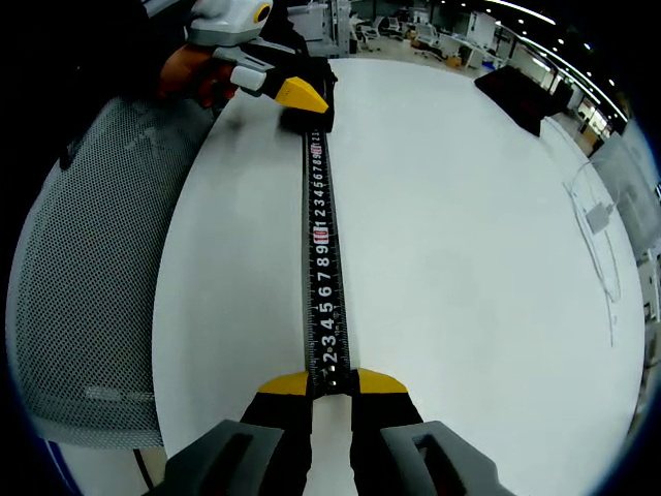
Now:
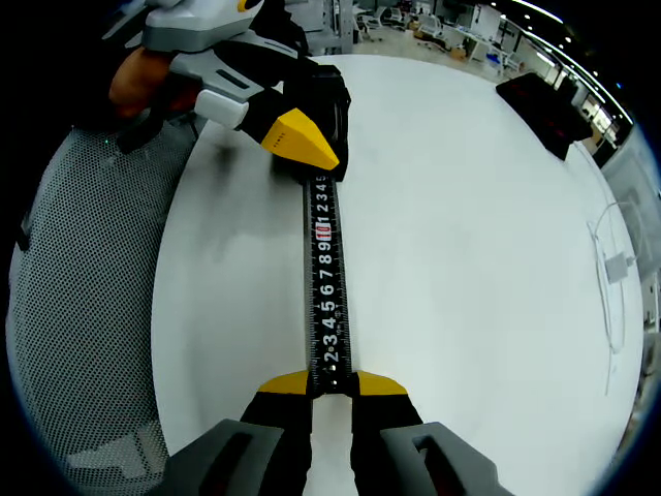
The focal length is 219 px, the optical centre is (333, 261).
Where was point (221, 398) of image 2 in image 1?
[221, 289]
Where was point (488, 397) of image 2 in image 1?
[480, 297]
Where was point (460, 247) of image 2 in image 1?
[430, 173]
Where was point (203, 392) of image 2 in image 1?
[205, 287]
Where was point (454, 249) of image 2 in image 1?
[425, 174]
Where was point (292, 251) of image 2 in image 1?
[296, 173]
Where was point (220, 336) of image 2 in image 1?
[230, 234]
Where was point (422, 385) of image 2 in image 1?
[410, 271]
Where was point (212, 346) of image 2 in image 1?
[221, 244]
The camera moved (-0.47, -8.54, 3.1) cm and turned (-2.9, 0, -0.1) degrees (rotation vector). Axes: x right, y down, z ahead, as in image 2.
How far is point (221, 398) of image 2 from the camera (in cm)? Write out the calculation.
Match in image 1: (221, 289)
Lens distortion: too large to triangulate
Depth: about 12.1 cm
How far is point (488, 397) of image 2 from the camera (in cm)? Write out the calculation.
Match in image 1: (480, 297)
Lens distortion: too large to triangulate
Depth: about 11.5 cm
